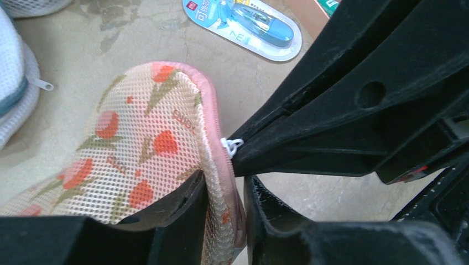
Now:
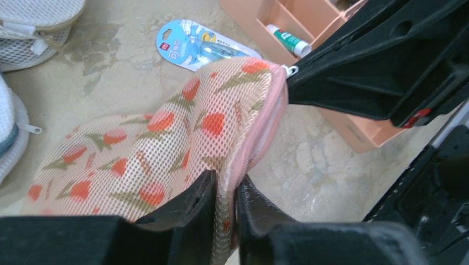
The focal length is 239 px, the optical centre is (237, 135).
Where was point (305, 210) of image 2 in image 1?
[331, 201]
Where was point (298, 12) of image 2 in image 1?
out of view
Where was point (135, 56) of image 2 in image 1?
[159, 14]
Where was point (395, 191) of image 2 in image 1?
[432, 190]
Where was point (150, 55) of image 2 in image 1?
[175, 14]
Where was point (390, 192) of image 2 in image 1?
[427, 191]
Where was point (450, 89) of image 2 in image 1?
moved
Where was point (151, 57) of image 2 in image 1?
[176, 16]
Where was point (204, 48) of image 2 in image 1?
[237, 11]
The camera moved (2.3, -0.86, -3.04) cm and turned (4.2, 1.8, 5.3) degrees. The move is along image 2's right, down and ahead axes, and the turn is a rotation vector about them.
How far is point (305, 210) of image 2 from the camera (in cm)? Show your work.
In image 1: (331, 201)
Lens distortion: small
With the camera's turn undone = (331, 201) rotated by (-4.2, -1.8, -5.3) degrees = (331, 211)
Parallax in x = 331 - 305 = 26 px
Pixels from centre = 331 - 237 = 94 px
Depth = (focal length * move right - pixels from centre * move ahead) / parallax = (239 * 2.3 - 94 * (-3.04)) / 26 = (549.7 - (-285.76)) / 26 = 835.46 / 26 = 32.1 cm
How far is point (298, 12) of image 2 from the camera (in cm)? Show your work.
In image 1: out of view, so can't triangulate
Estimated depth: about 34.2 cm
